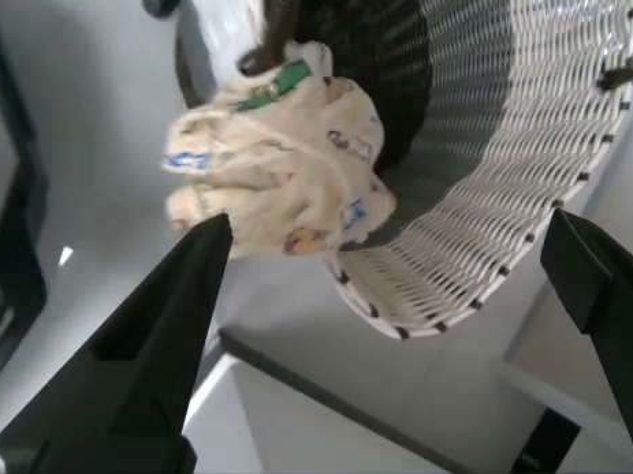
Which one's further back, pixel column 592, row 197 or pixel column 89, row 254?
pixel column 592, row 197

Which one's further back, pixel column 337, row 47 or pixel column 365, row 379?
pixel column 365, row 379

Which one's further back, pixel column 59, row 200 or pixel column 525, row 303?
pixel column 525, row 303

Next, the distance between pixel column 89, row 254 and pixel column 59, row 200. Give it in inches. Number only.
3.4

Report the depth value at pixel column 506, row 320. Give it in inches. Number only.
37.7

